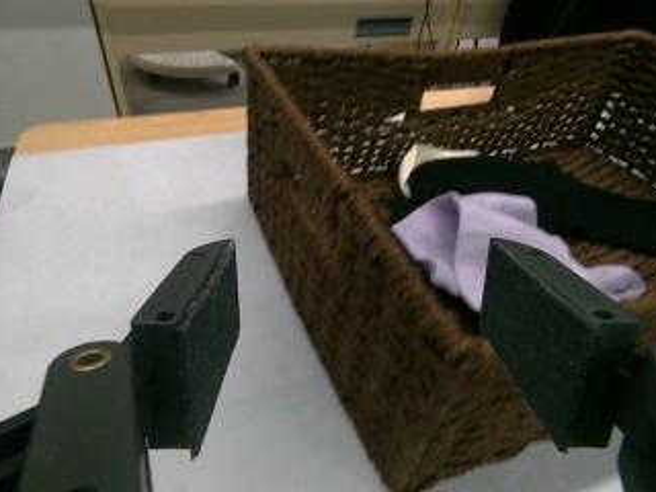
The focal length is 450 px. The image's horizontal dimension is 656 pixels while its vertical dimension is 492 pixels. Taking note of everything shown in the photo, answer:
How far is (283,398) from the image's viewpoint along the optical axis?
0.255m

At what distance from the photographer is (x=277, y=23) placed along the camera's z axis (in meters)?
1.462

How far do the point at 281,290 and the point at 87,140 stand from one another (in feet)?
0.947

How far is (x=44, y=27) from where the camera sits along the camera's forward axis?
1.211 m

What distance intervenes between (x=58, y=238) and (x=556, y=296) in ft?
1.150

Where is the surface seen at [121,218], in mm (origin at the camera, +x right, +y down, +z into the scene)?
(-167, -22, 354)

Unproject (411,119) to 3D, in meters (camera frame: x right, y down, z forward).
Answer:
(0.071, -0.109, 0.386)

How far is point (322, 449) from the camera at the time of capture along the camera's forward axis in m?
0.235

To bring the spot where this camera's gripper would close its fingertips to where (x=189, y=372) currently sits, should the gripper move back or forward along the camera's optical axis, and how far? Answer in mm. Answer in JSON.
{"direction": "back", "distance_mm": 43}

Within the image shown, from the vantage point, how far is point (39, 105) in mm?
1341

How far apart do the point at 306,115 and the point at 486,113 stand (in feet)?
0.579

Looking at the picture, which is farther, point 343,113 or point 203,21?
point 203,21

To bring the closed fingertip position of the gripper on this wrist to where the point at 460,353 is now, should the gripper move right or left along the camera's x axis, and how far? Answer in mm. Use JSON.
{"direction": "right", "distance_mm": 37}

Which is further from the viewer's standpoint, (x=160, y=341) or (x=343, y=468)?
(x=343, y=468)

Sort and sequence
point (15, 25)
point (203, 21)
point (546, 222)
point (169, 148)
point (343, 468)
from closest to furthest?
point (343, 468), point (546, 222), point (169, 148), point (15, 25), point (203, 21)

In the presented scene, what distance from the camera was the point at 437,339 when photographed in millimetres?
155

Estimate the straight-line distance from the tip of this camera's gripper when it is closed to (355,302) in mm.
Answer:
97

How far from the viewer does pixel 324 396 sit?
258 millimetres

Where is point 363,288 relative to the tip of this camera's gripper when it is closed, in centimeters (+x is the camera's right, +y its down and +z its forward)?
(0.9, 1.1, 8.4)

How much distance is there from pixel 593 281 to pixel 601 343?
0.948 ft

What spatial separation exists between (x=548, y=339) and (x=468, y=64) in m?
0.348

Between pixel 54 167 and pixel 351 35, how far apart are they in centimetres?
140.4

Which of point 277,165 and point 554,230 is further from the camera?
point 554,230

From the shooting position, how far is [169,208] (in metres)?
0.368

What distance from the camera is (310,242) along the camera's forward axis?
0.250 meters

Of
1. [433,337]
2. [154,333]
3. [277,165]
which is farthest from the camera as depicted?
[277,165]

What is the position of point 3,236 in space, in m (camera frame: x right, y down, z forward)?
(-0.245, -0.007, 0.327)
